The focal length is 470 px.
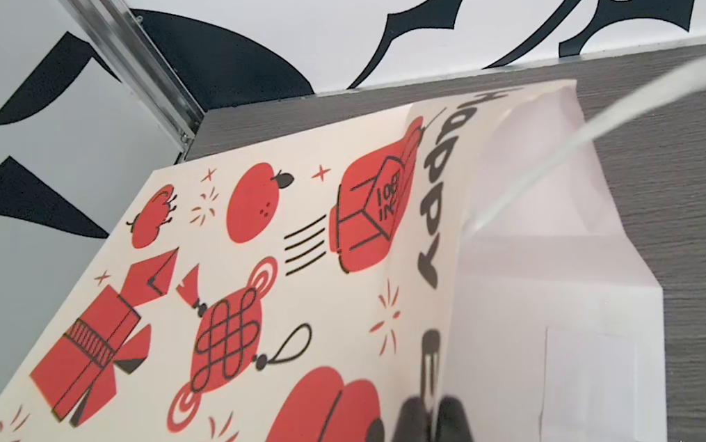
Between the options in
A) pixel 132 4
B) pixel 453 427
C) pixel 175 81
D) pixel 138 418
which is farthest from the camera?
pixel 175 81

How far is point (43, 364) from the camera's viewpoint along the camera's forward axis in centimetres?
23.1

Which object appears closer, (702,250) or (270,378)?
(270,378)

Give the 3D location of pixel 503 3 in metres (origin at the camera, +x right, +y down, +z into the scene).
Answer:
(0.140, -0.188, 0.398)

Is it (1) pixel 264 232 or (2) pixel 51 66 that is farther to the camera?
(2) pixel 51 66

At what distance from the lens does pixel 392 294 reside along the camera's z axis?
0.414 ft

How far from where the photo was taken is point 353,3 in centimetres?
42.5

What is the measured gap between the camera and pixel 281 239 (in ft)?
0.61

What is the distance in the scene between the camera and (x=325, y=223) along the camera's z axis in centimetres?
17.5

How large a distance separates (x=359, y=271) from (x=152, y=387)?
0.293 ft

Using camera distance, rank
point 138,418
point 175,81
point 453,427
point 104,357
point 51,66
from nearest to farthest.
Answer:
1. point 453,427
2. point 138,418
3. point 104,357
4. point 51,66
5. point 175,81

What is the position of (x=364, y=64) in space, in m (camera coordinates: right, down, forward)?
(0.014, -0.154, 0.476)

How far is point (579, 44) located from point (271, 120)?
12.41 inches

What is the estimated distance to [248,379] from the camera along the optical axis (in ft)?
0.52

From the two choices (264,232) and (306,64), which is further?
(306,64)

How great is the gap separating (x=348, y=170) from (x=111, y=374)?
0.385ft

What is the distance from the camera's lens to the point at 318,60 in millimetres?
483

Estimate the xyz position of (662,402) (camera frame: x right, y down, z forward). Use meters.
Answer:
(0.165, 0.091, 0.236)

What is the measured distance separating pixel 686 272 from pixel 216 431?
0.27 meters

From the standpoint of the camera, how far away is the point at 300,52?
0.48 metres

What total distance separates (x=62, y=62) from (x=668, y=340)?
0.52 metres

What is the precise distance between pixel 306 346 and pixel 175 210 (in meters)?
0.12

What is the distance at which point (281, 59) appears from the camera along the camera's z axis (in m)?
0.49
